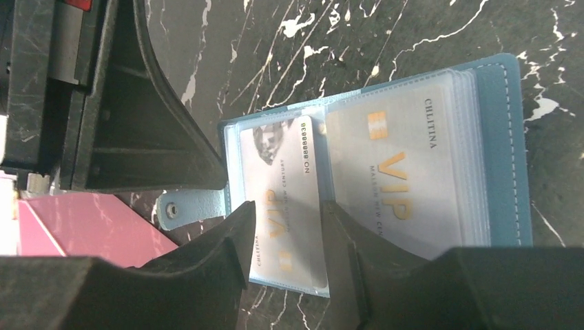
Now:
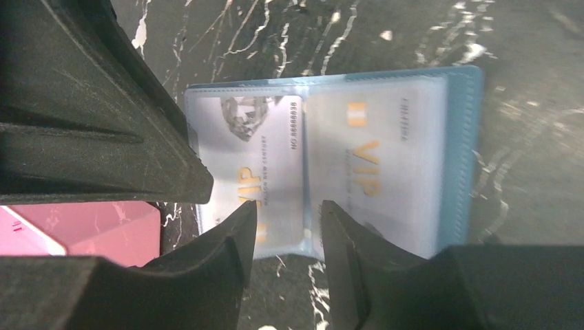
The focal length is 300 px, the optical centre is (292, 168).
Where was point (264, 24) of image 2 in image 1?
[301, 78]
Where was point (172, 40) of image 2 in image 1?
[216, 94]
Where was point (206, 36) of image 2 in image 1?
[247, 90]
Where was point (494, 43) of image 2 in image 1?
[570, 97]
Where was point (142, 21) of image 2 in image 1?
[193, 77]
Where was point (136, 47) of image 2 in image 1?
[186, 100]
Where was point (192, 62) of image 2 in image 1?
[233, 115]
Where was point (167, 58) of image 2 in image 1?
[211, 110]
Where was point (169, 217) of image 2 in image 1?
hidden
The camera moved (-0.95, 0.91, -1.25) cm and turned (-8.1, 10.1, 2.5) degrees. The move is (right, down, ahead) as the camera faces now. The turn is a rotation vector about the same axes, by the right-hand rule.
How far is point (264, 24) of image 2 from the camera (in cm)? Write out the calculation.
Same point in image 1: (301, 78)
Lens distortion: small
Corrected for the turn = (301, 78) rotated by (8.1, -10.1, -2.5) degrees = (242, 29)
Disparity in x = 242 - 264 = -22 px
Pixels from centre = 242 - 292 = -50 px
Depth = (focal length * move right - pixels from centre * move ahead) / disparity = (300 * (-0.95) - (-50) * (-1.25)) / (-22) = (-285 - 62.5) / (-22) = -347.5 / (-22) = 15.8 cm
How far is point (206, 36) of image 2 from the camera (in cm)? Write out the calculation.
Same point in image 1: (247, 90)
Lens distortion: small
Corrected for the turn = (247, 90) rotated by (8.1, -10.1, -2.5) degrees = (182, 41)
Disparity in x = 182 - 206 = -24 px
Pixels from centre = 182 - 292 = -110 px
Depth = (focal length * move right - pixels from centre * move ahead) / disparity = (300 * (-0.95) - (-110) * (-1.25)) / (-24) = (-285 - 137.5) / (-24) = -422.5 / (-24) = 17.6 cm
